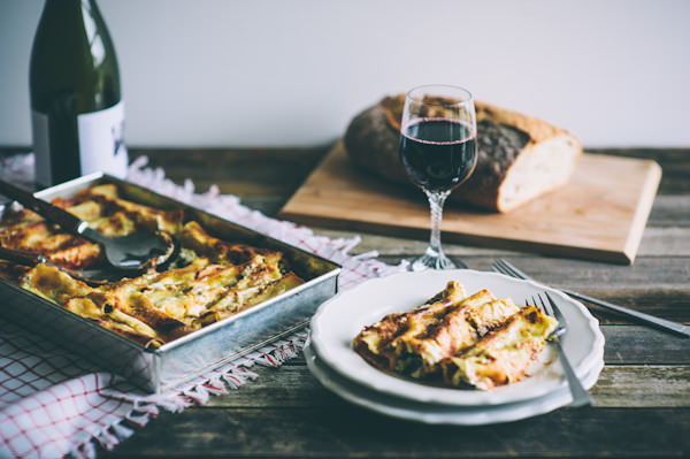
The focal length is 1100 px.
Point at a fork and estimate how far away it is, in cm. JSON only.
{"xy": [566, 364], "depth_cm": 88.5}
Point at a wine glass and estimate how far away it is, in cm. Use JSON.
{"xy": [437, 152], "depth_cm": 107.8}
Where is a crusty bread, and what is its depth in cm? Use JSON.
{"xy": [500, 154], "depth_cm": 128.1}
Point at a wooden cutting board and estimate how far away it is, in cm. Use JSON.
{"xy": [530, 228], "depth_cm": 125.7}
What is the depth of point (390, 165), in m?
1.360
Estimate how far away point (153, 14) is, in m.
1.517
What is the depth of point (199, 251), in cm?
110.7
